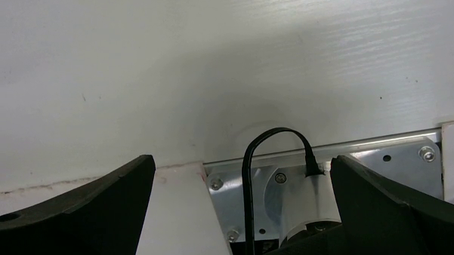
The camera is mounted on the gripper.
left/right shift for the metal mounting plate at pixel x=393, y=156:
Right by 121 mm
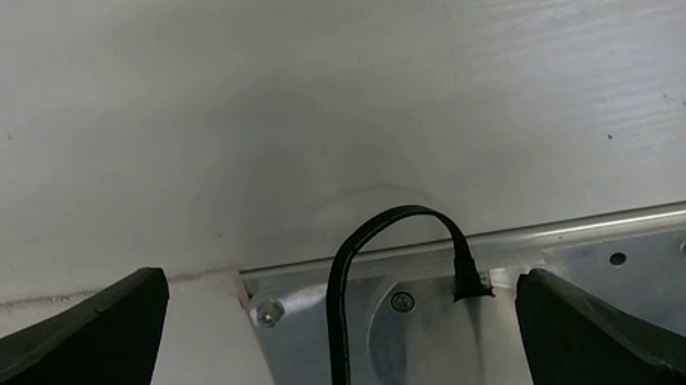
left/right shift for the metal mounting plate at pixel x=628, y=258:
Right by 114 mm
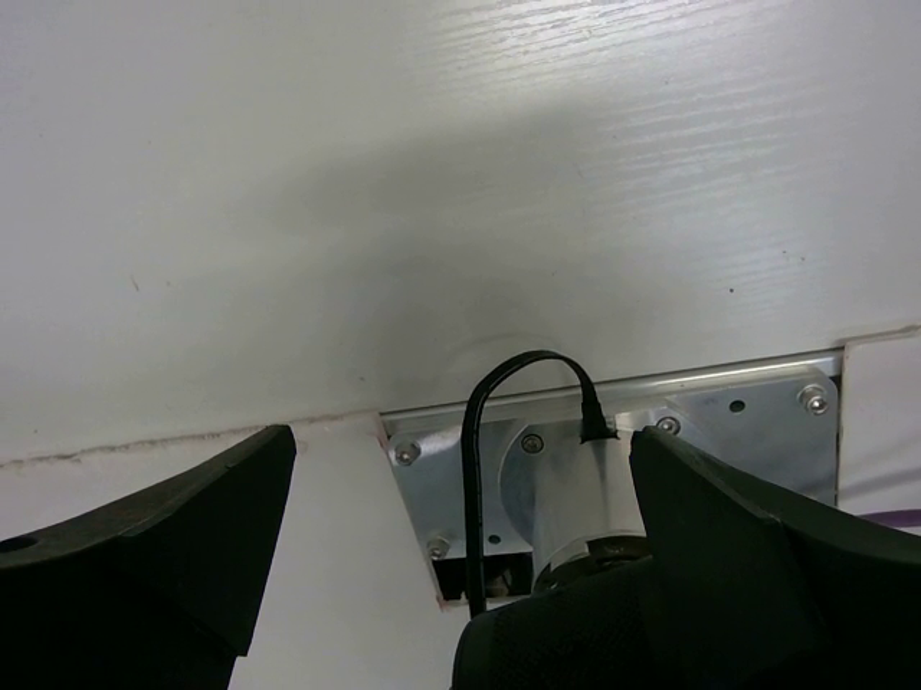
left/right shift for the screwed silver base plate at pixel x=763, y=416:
Right by 119 mm
